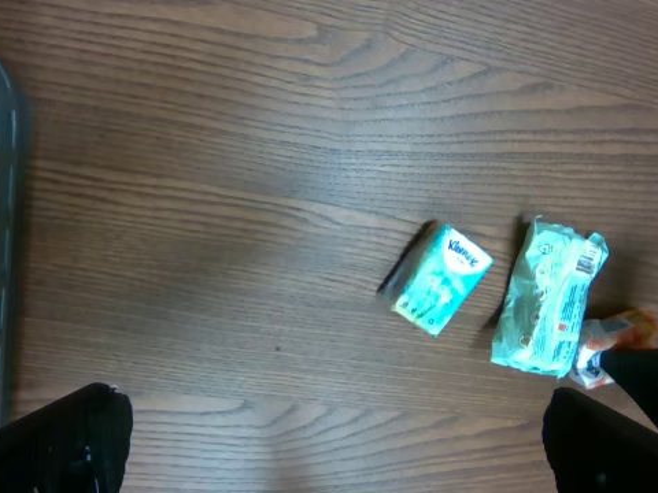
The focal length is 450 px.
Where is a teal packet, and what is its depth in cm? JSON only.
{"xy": [443, 266], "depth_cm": 32.4}
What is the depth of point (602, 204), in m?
0.370
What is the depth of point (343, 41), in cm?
31.2
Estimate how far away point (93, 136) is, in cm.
29.7
